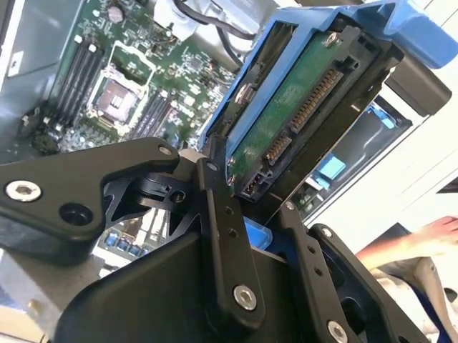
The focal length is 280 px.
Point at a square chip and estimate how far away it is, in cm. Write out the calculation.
Location: (117, 100)
Edges: (100, 95), (130, 109)
Span in pixels = sqrt((130 - 100)**2 + (109 - 95)**2) = 33 px
True span ~ 5.0 cm
Distance from the camera = focal length * true span / span in pixels = 280 * 5.0 / 33 = 42.4 cm
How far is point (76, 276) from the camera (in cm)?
6.1
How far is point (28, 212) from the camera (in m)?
0.057
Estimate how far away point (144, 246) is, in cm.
46.8
